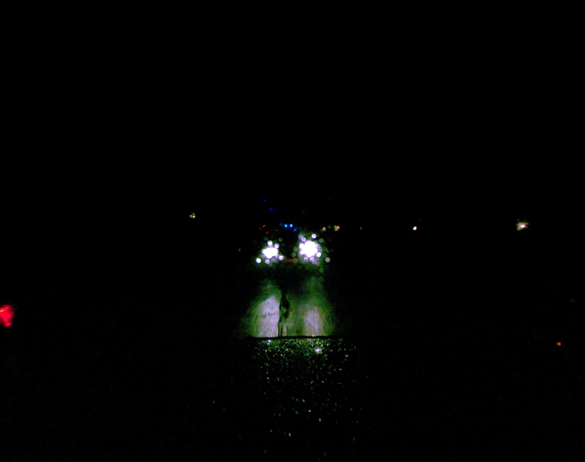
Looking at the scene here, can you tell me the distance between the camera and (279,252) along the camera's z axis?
24.3 feet

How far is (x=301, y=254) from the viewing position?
735 centimetres

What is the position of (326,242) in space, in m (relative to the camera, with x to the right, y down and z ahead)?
(4.18, 1.17, 26.03)

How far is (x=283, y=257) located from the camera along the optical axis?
7423 mm

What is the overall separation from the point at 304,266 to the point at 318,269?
1421mm

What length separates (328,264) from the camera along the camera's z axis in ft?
32.2

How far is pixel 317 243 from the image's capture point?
25015mm

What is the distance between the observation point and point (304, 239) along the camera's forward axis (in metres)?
9.11

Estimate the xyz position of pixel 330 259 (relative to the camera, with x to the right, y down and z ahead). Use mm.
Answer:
(1996, 1433, 11254)

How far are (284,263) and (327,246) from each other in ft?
43.0

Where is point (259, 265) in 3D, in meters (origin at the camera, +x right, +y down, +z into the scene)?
(-1.70, 1.60, 10.17)

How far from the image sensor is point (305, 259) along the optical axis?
7886 millimetres

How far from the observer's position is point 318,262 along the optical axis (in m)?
10.3

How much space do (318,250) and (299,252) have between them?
8895 millimetres

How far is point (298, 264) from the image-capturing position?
7.30 meters
